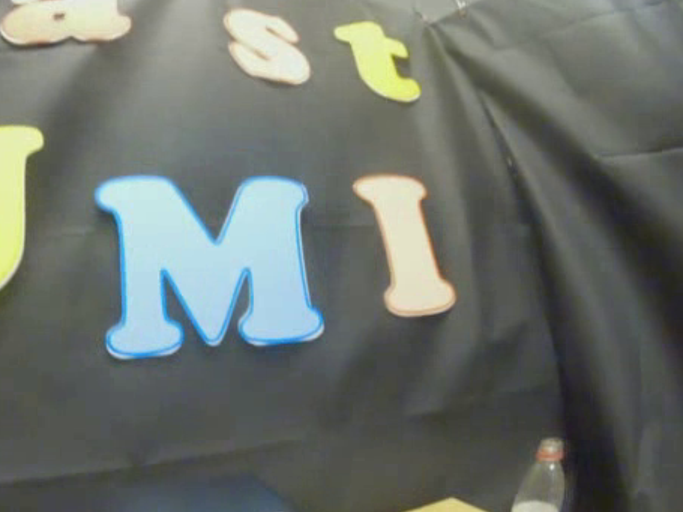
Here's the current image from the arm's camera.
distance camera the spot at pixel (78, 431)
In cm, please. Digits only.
58.2
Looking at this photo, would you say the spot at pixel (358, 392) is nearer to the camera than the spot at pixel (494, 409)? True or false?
True
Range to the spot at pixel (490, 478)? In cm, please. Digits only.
94.7
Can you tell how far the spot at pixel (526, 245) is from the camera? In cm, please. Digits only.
126.1
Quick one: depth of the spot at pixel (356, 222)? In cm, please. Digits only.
97.2
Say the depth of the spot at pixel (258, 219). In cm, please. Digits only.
85.3
